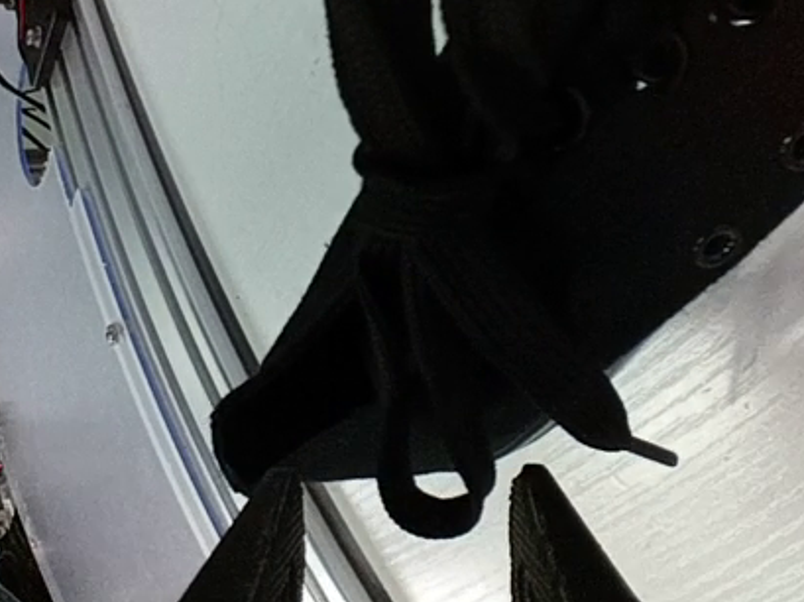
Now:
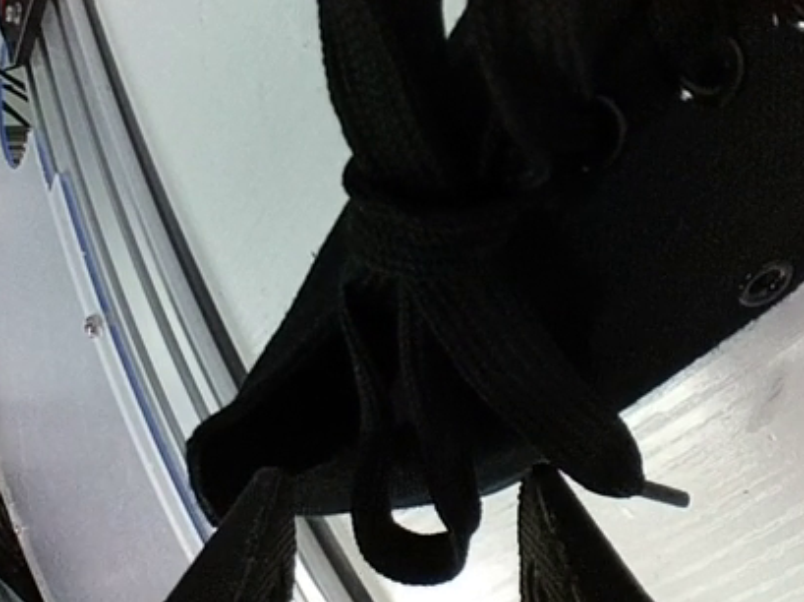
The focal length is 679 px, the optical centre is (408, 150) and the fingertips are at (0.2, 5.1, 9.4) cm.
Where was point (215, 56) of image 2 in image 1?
[231, 72]
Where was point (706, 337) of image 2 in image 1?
[671, 297]
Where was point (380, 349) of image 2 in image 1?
[389, 317]
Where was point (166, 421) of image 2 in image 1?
[184, 420]
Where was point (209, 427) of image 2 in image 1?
[231, 401]
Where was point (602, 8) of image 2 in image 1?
[567, 14]
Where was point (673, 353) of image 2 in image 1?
[643, 311]
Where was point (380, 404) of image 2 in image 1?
[394, 363]
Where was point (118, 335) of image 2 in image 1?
[138, 340]
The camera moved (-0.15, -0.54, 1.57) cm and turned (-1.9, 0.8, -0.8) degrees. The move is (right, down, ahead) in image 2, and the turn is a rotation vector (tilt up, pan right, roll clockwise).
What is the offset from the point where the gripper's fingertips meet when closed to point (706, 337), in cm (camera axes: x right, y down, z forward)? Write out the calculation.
In image 1: (671, 297)
Lens distortion: too large to triangulate
Depth by eye ≈ 8.2 cm
Right of the camera ≈ 4.0 cm
Down from the camera ≈ 2.5 cm
From the fingertips = (right, down, depth) - fingertips = (4.0, 2.5, 8.2) - (0.2, 5.1, 9.4) = (3.8, -2.6, -1.2) cm
Would closing now pinch that exact spot? no
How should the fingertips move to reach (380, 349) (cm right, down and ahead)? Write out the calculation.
In image 1: (389, 317)
Lens distortion: small
Without the rotation = (389, 317) rotated by (1.9, -0.8, 0.8) degrees = (378, 293)
Parallax in y = 293 - 349 = -56 px
Pixels from centre = 293 - 150 = 143 px
Depth = (focal length * move down - pixels from centre * move ahead) / parallax = (679 * (-0.54) - 143 * 1.57) / (-56) = (-366.66 - 224.51) / (-56) = -591.17 / (-56) = 10.6 cm
Right of the camera = (x - centre x) * depth / focal length = (380 - 408) * 10.6 / 679 = -0.4 cm
Down from the camera = (y - centre y) * depth / focal length = (349 - 150) * 10.6 / 679 = 3.1 cm
From the fingertips = (right, down, depth) - fingertips = (-0.4, 3.1, 10.6) - (0.2, 5.1, 9.4) = (-0.6, -2.0, 1.2) cm
Would closing now pinch that exact spot? no
